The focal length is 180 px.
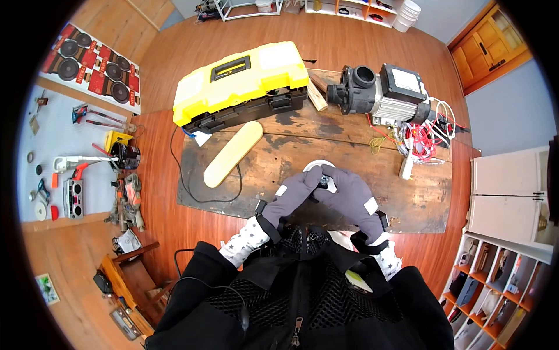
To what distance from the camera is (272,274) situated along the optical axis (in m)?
0.266

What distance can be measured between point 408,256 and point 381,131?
1.476 meters

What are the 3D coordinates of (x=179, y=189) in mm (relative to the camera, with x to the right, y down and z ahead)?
(-448, 36, 632)

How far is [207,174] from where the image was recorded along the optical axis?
0.612 meters

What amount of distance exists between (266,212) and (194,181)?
1.308 feet

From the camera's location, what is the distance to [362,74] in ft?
1.309

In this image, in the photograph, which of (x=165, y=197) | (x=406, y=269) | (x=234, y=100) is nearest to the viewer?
(x=406, y=269)

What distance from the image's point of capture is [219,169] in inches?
24.01

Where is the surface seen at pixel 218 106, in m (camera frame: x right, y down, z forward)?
(-0.191, -0.199, 0.428)

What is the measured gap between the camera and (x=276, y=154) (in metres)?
0.611

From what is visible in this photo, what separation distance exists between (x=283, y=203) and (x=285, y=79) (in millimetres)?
308

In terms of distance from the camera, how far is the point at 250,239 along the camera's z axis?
0.367 meters

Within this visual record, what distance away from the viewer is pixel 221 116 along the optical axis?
479mm

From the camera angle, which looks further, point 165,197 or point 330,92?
point 165,197

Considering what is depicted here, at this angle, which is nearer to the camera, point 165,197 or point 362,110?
point 362,110

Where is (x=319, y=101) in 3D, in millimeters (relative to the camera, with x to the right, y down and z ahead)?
(104, -274, 572)

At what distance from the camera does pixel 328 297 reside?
19.9 centimetres

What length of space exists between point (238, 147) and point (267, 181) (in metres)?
0.156

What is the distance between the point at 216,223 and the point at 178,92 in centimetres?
121.8

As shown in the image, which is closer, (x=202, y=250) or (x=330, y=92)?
(x=202, y=250)

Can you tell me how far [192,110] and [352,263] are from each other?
0.519m

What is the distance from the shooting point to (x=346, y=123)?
1.941 feet

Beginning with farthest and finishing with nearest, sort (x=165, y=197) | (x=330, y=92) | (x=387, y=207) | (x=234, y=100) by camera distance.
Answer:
(x=165, y=197), (x=387, y=207), (x=330, y=92), (x=234, y=100)
